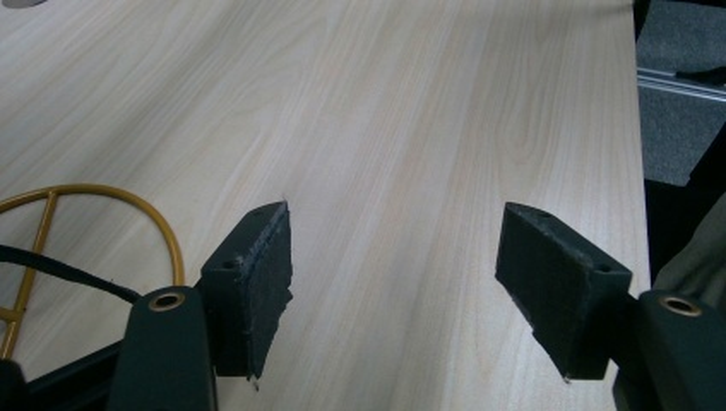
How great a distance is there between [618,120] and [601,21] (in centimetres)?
11.0

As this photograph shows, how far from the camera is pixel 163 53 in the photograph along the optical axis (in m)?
0.286

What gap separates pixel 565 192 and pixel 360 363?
0.146 metres

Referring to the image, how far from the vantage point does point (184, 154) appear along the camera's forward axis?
0.232m

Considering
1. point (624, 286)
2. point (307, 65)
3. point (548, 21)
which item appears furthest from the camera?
point (548, 21)

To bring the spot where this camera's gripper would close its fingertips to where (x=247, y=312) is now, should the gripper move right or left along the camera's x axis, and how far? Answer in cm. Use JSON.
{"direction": "left", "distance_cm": 3.2}

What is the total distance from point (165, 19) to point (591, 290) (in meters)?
0.364

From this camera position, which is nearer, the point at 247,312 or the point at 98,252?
the point at 247,312

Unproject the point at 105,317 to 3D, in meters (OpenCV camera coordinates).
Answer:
(-0.125, 0.054, 0.179)

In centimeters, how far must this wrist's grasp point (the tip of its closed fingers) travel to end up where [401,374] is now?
8.2

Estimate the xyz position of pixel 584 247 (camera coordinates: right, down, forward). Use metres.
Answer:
(0.046, 0.009, 0.076)

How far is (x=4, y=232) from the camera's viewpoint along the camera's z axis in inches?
8.12

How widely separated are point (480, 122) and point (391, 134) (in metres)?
0.058

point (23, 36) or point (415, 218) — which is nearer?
point (415, 218)

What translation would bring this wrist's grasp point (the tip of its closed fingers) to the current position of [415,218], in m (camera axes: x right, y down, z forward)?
(0.019, -0.001, 0.089)

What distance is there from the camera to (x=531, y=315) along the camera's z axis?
8.9cm

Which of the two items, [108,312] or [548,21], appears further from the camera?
[548,21]

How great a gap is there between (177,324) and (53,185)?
0.225 m

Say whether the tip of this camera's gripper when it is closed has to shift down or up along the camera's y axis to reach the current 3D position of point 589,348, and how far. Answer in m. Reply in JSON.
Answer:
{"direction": "down", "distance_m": 0.021}

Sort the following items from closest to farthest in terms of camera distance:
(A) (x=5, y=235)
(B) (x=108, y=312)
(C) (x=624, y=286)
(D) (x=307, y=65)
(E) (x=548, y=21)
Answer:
(C) (x=624, y=286)
(B) (x=108, y=312)
(A) (x=5, y=235)
(D) (x=307, y=65)
(E) (x=548, y=21)

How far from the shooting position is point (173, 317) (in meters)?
0.064

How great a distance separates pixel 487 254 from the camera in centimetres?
19.0

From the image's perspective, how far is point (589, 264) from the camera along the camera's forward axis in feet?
0.231

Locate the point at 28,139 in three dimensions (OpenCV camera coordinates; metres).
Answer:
(-0.221, -0.044, 0.243)

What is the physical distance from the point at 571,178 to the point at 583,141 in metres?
0.032

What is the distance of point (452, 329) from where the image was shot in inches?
6.74

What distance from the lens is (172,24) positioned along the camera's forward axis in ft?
1.006
